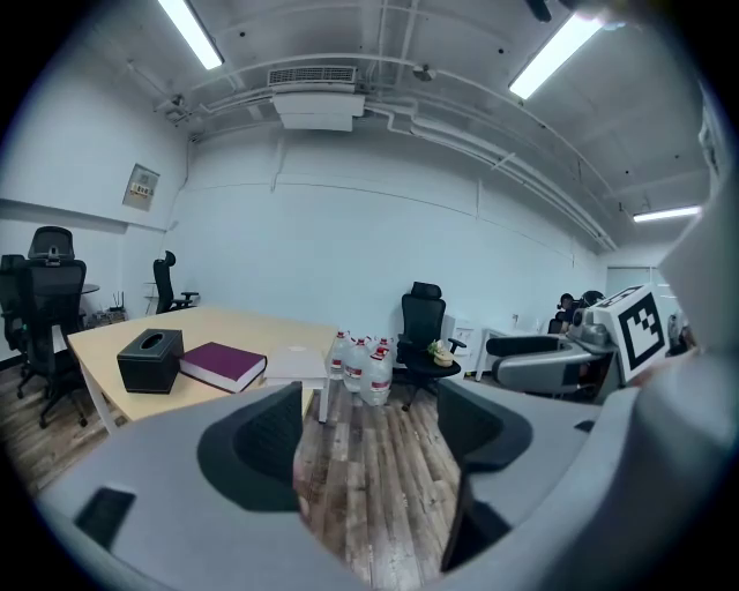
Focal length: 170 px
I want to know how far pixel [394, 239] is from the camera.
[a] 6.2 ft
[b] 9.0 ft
[a]
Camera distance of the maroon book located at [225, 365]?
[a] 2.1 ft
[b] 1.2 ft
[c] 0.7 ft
[b]
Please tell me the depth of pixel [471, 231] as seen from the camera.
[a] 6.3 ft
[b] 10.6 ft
[a]
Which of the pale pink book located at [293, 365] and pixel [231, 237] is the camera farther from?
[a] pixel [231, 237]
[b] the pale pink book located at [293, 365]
[a]
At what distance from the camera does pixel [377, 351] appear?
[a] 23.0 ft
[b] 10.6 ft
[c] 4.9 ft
[c]
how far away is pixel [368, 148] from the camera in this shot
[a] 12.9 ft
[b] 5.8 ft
[b]
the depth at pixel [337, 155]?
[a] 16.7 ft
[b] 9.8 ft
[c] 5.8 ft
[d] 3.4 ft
[c]
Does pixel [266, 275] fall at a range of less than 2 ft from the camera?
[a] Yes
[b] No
[b]
